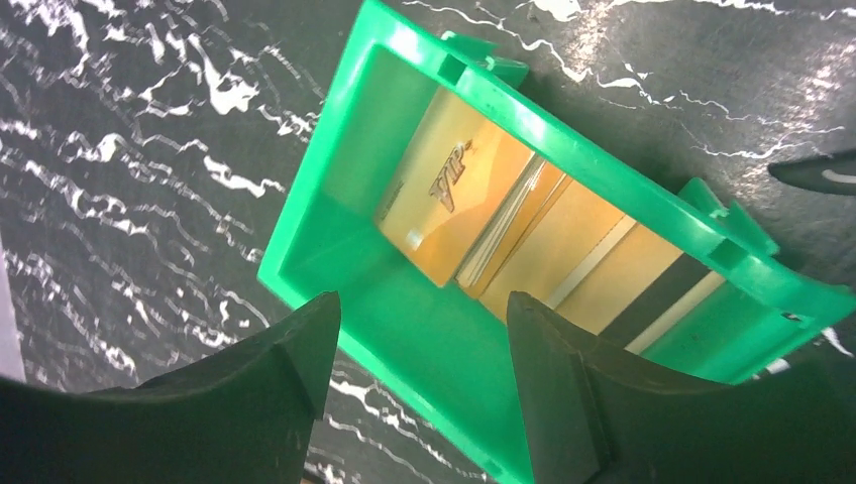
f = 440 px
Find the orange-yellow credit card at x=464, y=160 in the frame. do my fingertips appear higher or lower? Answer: lower
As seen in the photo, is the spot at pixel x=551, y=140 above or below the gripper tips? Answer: above
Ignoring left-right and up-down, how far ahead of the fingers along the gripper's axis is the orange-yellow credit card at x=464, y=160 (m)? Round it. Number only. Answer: 0.07
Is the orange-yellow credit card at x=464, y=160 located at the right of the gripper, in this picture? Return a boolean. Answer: true
